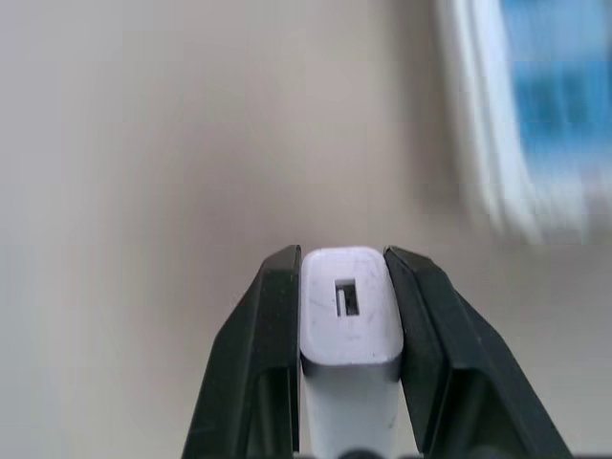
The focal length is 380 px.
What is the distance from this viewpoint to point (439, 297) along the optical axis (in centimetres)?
7.0

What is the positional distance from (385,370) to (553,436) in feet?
0.091

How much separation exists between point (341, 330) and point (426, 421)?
2.2 centimetres

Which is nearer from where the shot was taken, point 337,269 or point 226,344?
point 226,344

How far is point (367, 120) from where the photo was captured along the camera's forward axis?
6.23 inches

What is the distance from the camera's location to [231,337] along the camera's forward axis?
66 mm

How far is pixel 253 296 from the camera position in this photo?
0.244 feet

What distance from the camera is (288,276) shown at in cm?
8.0

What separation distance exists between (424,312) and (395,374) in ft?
0.054

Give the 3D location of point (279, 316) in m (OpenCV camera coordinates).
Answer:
(-0.005, 0.015, 0.068)

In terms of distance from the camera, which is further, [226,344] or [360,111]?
[360,111]

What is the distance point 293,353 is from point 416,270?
3.2 centimetres

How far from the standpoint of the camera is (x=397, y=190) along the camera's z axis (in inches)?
6.18

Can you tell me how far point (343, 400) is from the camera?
0.078 meters

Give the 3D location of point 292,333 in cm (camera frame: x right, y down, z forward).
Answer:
(-0.2, 1.8, 6.5)

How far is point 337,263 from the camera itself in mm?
93

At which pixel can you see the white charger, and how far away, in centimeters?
(348,316), 8.0 centimeters

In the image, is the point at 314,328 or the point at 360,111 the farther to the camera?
the point at 360,111
